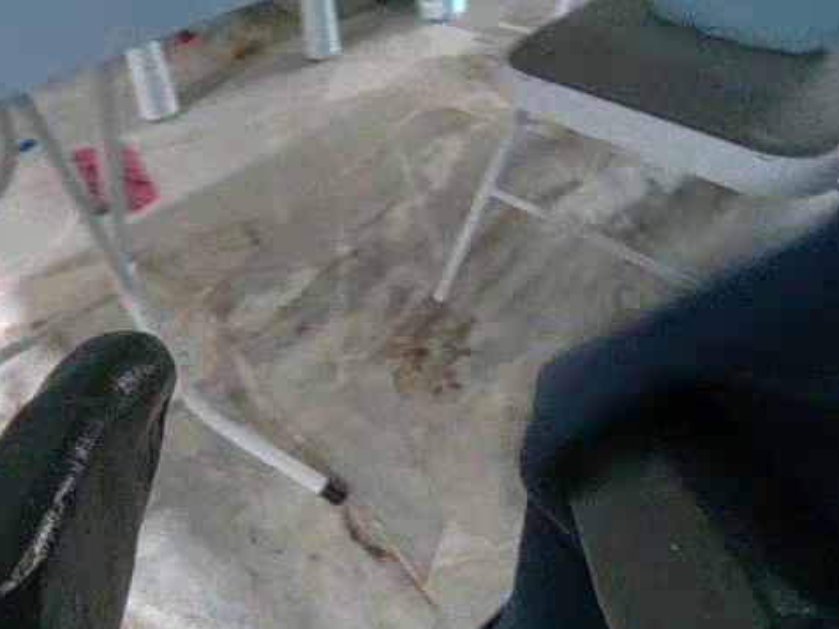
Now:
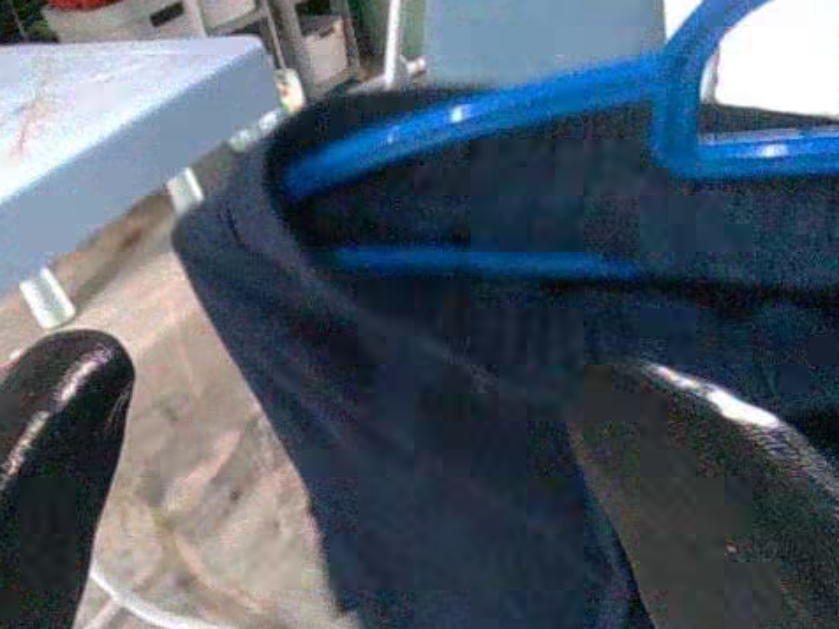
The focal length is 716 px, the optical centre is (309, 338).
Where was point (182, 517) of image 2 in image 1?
[245, 335]
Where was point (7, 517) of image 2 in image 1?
on the gripper
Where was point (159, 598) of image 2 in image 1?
[211, 400]
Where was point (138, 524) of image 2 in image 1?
[201, 328]
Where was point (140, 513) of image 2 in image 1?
[205, 319]
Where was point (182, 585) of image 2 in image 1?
[232, 397]
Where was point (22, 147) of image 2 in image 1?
out of view
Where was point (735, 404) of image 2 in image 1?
on the gripper
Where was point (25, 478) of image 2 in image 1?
on the gripper
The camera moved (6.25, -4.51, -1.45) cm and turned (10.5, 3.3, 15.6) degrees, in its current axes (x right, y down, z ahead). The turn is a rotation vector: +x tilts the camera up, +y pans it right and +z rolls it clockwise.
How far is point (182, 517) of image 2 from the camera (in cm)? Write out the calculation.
Match in image 1: (245, 335)
Lens distortion: small
With the camera's turn undone = (245, 335) rotated by (-10.5, -3.3, -15.6) degrees = (222, 490)
Shift in x = 222 − 182 = 40 px
Pixels from centre = 222 − 309 = -87 px
Depth = (focal length × move right − pixels from centre × move ahead) ÷ shift = (716 × 6.25 − (-87) × (-1.45)) ÷ 40 = (4475 − 126.15) ÷ 40 = 4348.85 ÷ 40 = 108.7 cm
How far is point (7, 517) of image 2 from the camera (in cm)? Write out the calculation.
Match in image 1: it moves with the camera, so can't triangulate
Depth ≈ 6.6 cm
